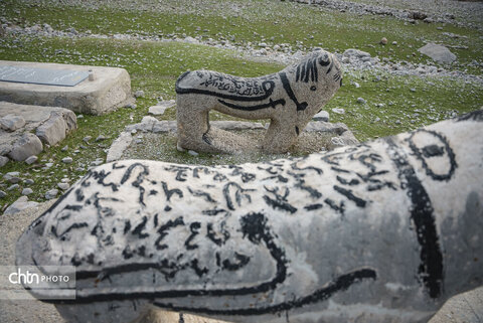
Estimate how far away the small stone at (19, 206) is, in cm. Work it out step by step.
Edge pixels: (3, 214), (38, 202)
Physical span ~ 35.2 cm
Span in the image = sqrt((38 - 3)**2 + (214 - 202)**2) = 37 px
Focal length ~ 340 px
Depth = focal length * physical span / span in the image = 340 * 35.2 / 37 = 323.5 cm
